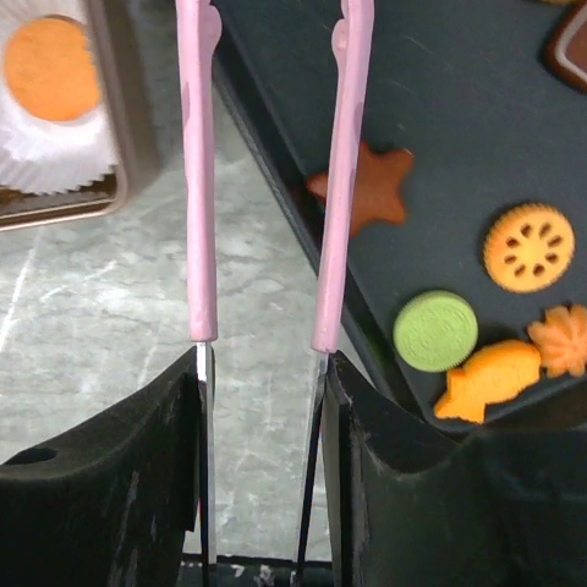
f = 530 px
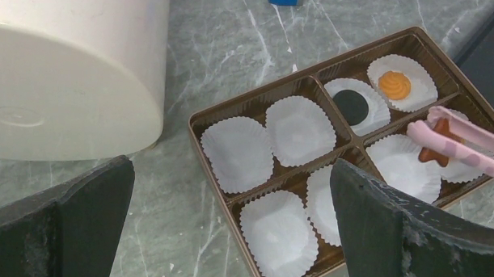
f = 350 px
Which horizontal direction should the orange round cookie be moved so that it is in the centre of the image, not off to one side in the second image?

left

